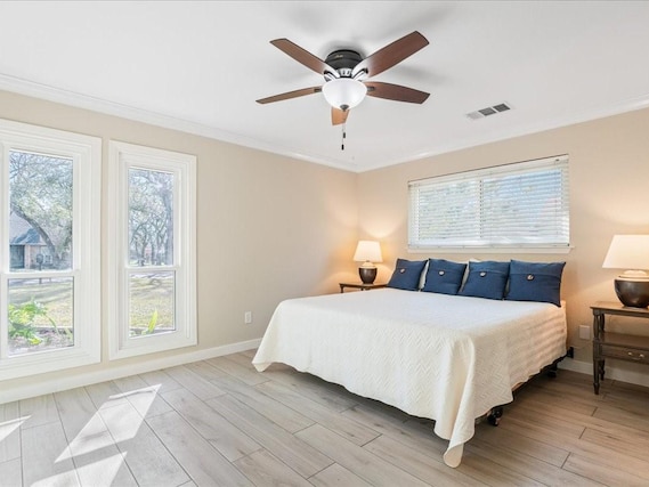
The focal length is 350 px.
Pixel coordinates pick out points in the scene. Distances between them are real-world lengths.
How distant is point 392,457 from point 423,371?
512 millimetres

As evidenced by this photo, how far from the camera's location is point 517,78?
8.92 ft

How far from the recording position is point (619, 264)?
9.09 feet

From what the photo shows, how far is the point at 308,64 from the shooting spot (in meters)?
2.16

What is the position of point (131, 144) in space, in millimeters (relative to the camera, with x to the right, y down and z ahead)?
(-1834, -945, 3403)

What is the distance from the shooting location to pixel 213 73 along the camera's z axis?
2696 millimetres

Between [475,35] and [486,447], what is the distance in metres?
2.48

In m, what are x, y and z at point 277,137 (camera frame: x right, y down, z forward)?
(-0.55, -1.25, 4.19)

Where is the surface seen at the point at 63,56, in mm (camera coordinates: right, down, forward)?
(-1787, -1280, 2451)

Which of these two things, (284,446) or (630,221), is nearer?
(284,446)

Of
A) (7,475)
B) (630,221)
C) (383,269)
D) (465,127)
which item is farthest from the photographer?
(383,269)

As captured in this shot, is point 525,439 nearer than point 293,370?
Yes

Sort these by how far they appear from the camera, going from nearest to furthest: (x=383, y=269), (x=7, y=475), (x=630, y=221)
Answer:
(x=7, y=475) → (x=630, y=221) → (x=383, y=269)

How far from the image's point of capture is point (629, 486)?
1.72 metres

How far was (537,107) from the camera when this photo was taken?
10.7 feet

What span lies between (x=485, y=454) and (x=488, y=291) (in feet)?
6.12

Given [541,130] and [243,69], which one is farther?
[541,130]

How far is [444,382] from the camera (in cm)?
203

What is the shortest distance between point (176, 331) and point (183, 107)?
2.22 metres

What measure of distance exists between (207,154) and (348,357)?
8.72 ft

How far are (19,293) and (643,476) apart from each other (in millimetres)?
4276

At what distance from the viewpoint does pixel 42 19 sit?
6.77 ft

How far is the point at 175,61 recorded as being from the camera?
8.24 feet
